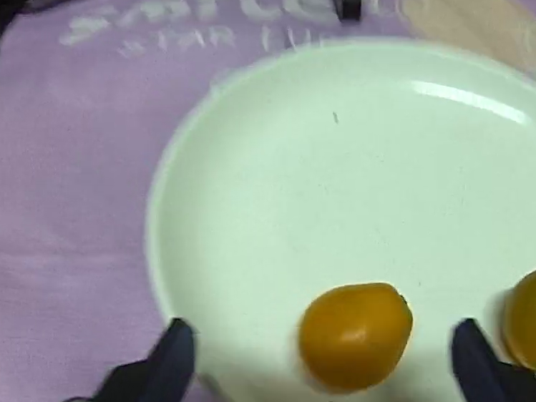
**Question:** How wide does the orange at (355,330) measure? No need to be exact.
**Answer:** 4 centimetres

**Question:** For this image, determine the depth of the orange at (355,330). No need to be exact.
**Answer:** 14 centimetres

